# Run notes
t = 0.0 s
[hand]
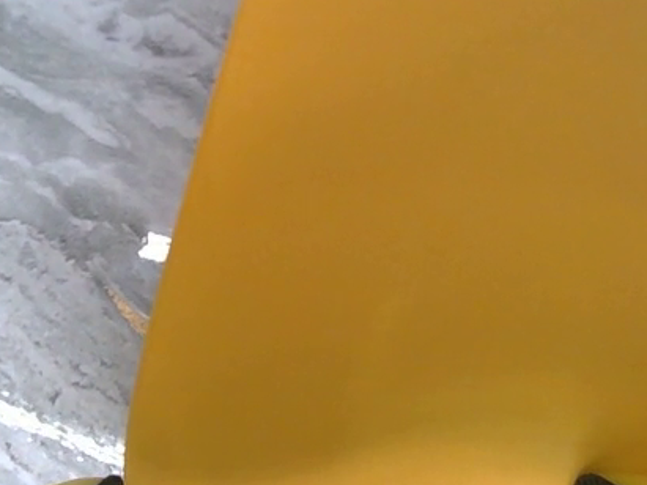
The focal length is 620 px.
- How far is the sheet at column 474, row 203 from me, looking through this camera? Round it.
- roughly 3 inches
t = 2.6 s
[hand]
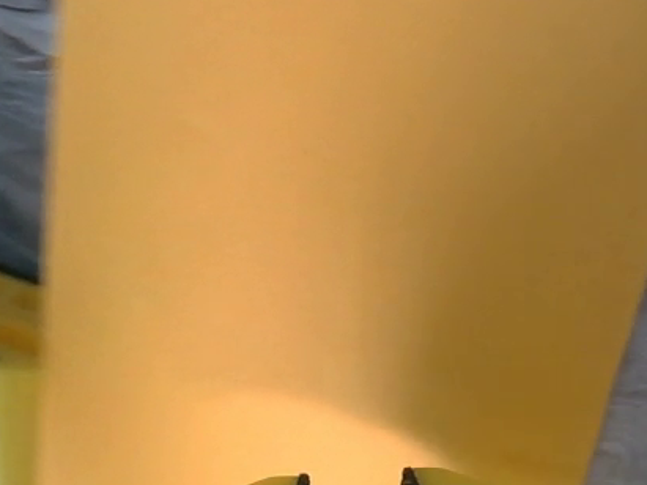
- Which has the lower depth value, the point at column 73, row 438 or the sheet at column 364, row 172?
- the sheet at column 364, row 172
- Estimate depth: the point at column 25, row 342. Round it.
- roughly 5 inches
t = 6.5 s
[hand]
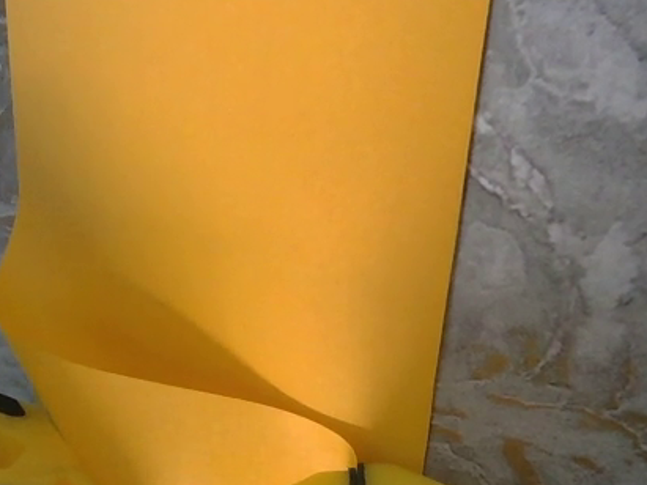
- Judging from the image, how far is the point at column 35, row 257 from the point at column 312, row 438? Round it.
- roughly 3 inches
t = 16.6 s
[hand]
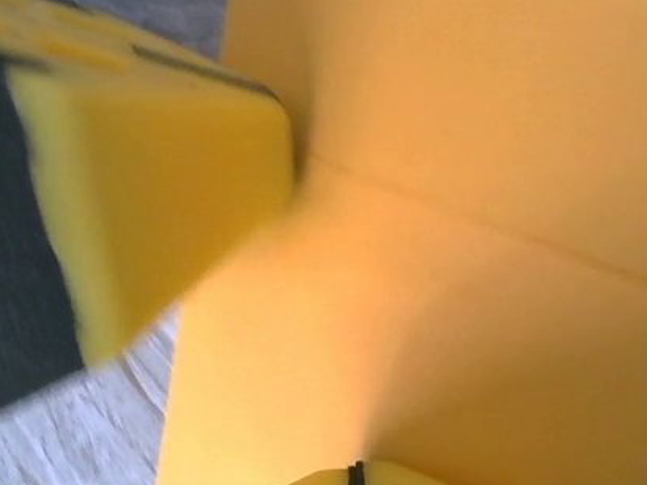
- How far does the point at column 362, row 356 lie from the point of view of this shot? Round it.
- roughly 4 inches
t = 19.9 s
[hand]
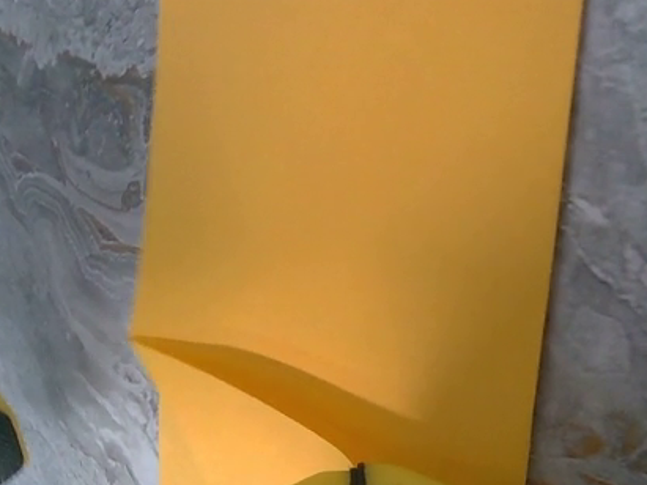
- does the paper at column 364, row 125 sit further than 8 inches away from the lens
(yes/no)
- no
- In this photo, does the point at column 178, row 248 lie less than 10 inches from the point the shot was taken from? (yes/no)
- yes
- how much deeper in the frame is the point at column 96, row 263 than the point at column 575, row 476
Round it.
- roughly 3 inches
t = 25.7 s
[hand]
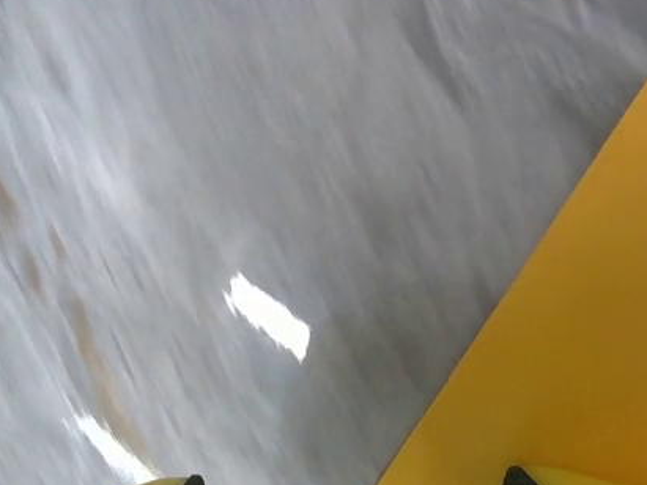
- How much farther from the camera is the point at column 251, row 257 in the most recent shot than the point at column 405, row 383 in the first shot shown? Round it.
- 1 inch
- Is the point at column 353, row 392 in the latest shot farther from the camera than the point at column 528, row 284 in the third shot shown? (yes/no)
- yes
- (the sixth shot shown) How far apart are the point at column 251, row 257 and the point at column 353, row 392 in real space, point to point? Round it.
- roughly 1 inch
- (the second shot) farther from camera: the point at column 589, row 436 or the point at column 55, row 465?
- the point at column 55, row 465
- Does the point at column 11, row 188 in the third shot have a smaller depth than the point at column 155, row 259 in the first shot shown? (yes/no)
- no
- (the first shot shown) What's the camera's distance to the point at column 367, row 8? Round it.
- roughly 3 inches
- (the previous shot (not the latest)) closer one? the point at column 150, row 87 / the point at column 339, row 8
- the point at column 339, row 8
